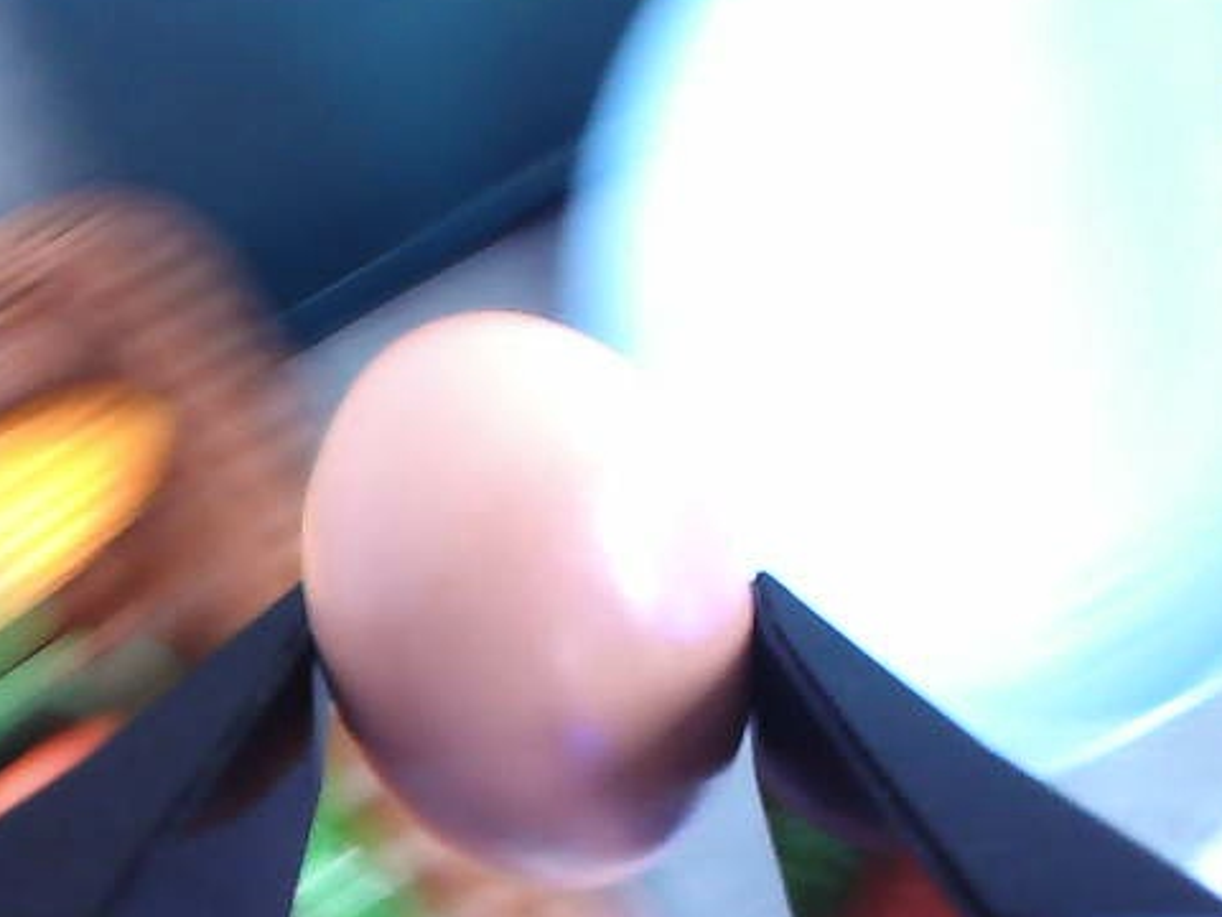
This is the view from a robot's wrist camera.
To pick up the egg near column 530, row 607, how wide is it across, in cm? 3.9
